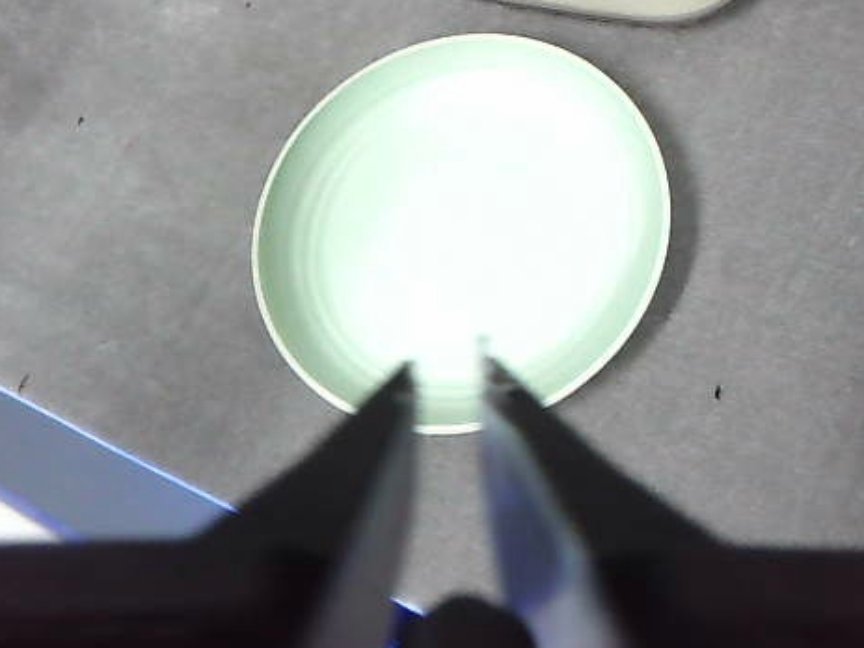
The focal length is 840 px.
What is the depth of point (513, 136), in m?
0.42
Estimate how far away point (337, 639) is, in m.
0.08
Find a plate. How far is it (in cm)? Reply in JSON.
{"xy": [464, 207], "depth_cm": 41.2}
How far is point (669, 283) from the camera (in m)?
0.38
